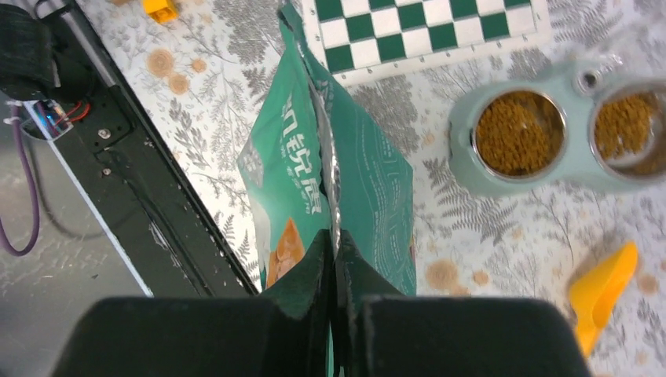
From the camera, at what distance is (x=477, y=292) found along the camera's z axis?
0.482m

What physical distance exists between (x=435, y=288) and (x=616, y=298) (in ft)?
0.764

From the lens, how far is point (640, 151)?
455 mm

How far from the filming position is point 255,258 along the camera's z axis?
48.7 cm

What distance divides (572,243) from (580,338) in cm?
12.6

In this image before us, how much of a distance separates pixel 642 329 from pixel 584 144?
28.8 centimetres

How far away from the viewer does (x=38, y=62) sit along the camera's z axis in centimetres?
37.0

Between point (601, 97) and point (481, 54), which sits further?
point (481, 54)

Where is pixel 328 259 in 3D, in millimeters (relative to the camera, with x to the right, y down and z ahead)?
(-2, 21, 107)

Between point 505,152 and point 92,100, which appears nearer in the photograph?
point 505,152

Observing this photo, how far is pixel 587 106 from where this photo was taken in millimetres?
421

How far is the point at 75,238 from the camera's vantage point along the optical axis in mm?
491

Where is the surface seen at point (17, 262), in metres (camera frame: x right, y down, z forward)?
(-0.467, 0.103, 0.493)

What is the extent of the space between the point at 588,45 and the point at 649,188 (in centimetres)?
22.0

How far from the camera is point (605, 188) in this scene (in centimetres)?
45.3

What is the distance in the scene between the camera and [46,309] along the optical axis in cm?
49.3

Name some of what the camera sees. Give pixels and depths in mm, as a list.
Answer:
- orange scoop (601,294): 436 mm
